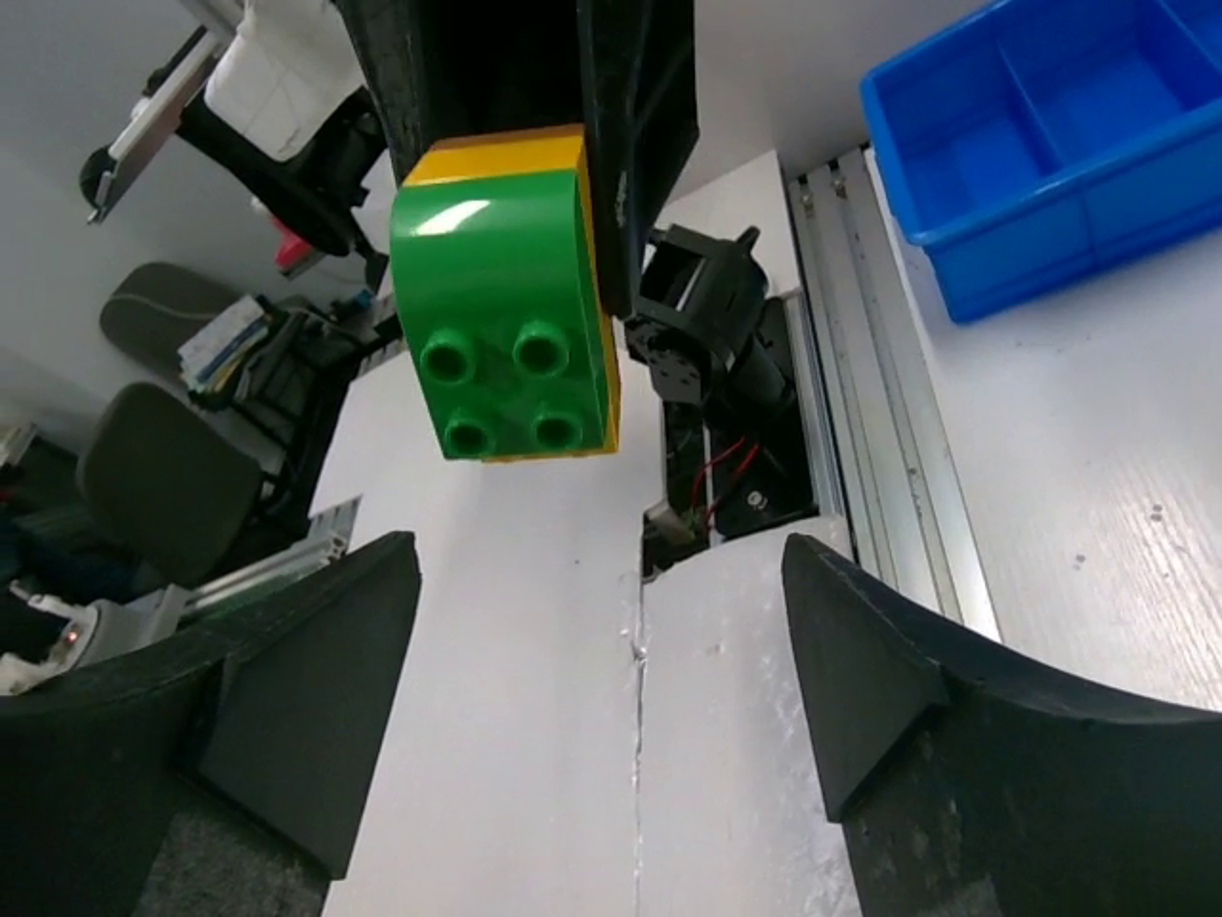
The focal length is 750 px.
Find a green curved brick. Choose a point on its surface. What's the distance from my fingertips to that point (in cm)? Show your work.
Where the fingertips would meet: at (598, 549), depth ≈ 14.9 cm
Green curved brick: at (489, 262), depth ≈ 12.2 cm
Forward = object depth − fingertip depth = 12.2 − 14.9 = -2.7 cm
Right of the fingertips ≈ -1.7 cm
Down from the fingertips ≈ -5.0 cm
Distance = √(forward² + right² + down²) = √((-2.7)² + (-1.7)² + (-5.0)²) = 5.9 cm
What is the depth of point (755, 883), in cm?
37.4
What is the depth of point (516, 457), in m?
0.140
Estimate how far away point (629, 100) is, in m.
0.146
